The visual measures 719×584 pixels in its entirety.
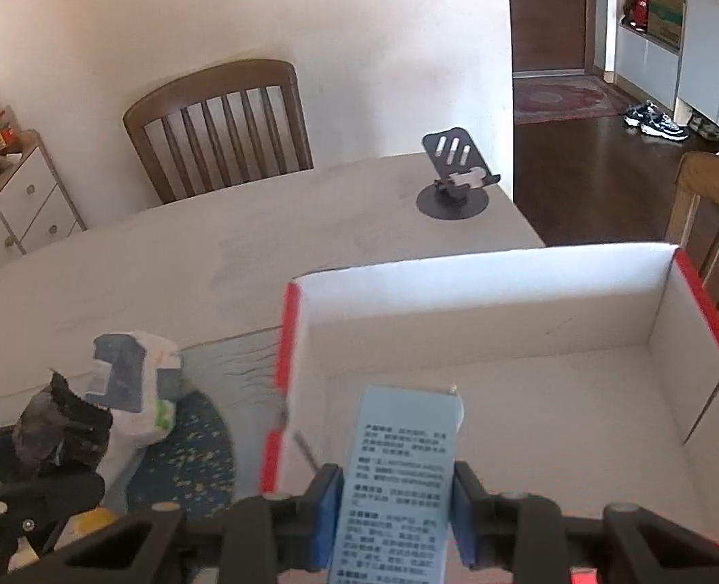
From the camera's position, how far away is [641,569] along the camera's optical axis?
0.186 feet

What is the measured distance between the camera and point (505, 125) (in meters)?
1.355

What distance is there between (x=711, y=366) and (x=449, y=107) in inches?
46.52

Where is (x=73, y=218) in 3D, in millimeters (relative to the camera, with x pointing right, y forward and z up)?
(-848, 1325, 240)

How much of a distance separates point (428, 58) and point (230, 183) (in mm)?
618

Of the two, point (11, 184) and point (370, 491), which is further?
point (11, 184)

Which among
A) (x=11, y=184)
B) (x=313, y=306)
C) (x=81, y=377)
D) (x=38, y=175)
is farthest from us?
(x=38, y=175)

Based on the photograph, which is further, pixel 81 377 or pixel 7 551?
pixel 81 377

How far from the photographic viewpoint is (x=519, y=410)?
1.185 feet

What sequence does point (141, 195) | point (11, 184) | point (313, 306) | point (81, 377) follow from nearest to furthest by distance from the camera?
point (313, 306) → point (81, 377) → point (11, 184) → point (141, 195)

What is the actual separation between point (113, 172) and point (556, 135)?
1.899m

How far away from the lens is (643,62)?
7.456 feet

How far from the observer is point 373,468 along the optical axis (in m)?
0.128

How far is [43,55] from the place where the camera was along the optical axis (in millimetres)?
1023

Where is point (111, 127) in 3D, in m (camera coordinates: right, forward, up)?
(-0.674, 1.214, 0.463)

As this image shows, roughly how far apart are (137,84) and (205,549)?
134.3cm

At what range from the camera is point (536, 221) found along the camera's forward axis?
1.752m

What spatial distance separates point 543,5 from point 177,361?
296.9cm

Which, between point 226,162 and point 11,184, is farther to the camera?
point 226,162

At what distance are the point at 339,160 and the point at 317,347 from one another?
107.8cm

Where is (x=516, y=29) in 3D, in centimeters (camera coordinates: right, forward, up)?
(87.7, 259.4, 157.1)

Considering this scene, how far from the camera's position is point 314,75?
1.217 metres

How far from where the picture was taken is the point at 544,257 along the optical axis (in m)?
0.329
